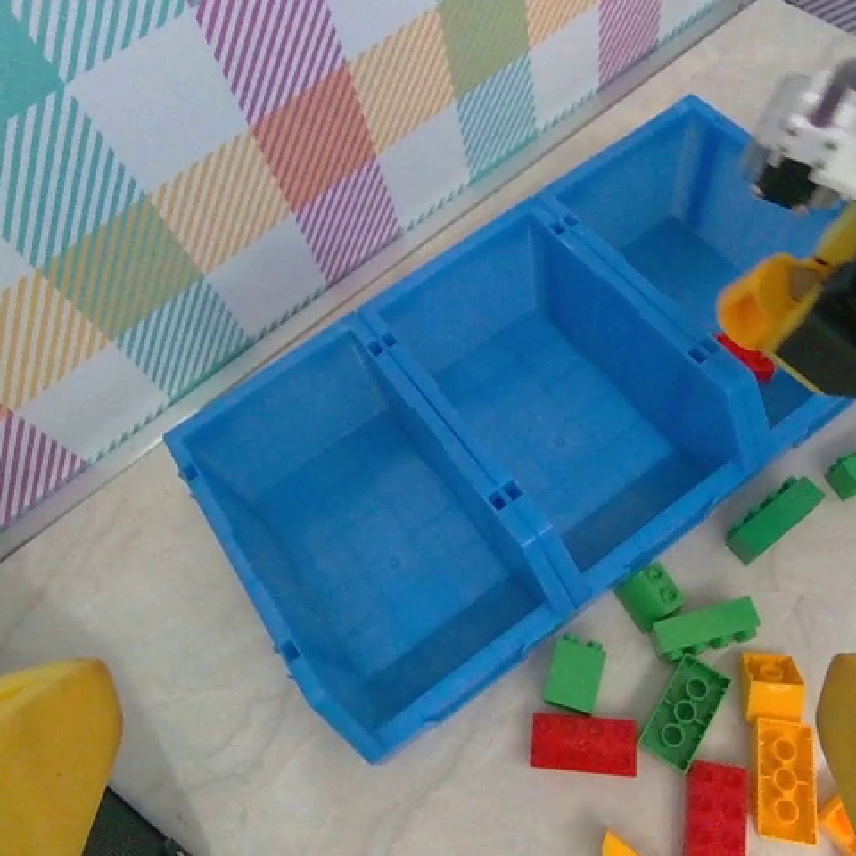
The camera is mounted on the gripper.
> Suppose the green lego at (687, 708) was the goal and the gripper had been traveling to the right as the camera sees it. Has it overshot or stopped short?
Stopped short.
> Right or left: which direction should I push the green lego at (687, 708) to widen its gap from the photo's centre line?
Right.
